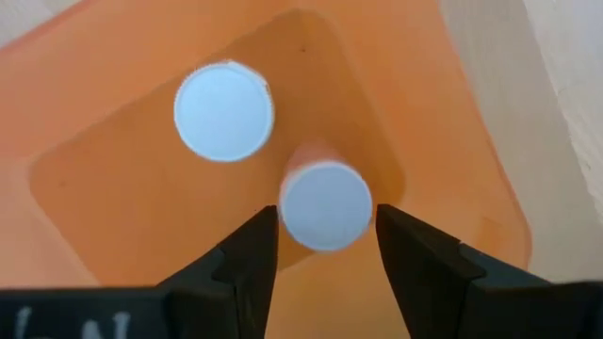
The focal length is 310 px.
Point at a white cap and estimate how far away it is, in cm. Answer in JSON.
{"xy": [222, 104], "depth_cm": 8.3}
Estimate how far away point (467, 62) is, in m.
0.14
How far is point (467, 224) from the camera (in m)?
0.16
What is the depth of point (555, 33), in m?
0.14
